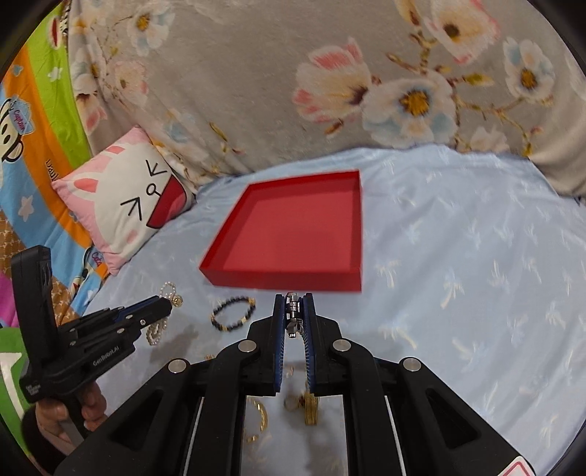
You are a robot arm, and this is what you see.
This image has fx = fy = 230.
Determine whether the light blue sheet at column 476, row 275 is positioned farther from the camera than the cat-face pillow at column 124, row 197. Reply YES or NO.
NO
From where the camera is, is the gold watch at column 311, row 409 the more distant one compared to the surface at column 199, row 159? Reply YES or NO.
NO
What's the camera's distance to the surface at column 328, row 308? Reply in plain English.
It's roughly 283 mm from the lens.
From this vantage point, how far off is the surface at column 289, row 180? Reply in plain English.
Maybe 461 mm.
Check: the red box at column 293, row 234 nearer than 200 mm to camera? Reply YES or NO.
NO
